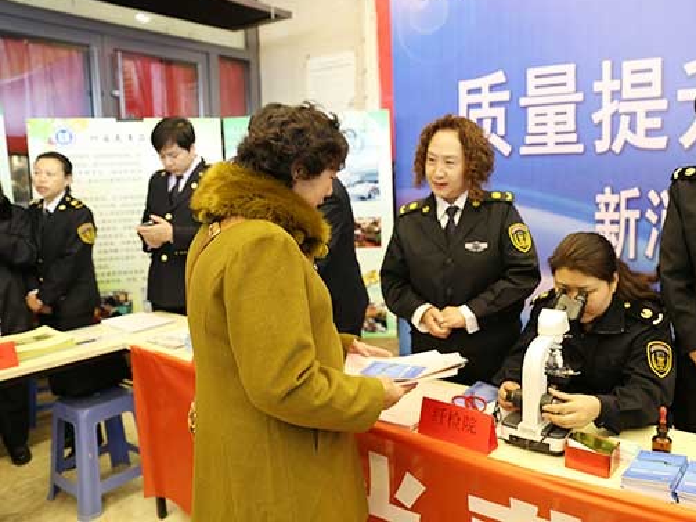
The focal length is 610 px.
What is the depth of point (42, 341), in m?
2.28
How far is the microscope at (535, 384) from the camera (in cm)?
136.1
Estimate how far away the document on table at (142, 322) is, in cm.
263.3
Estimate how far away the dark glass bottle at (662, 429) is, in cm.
136.1
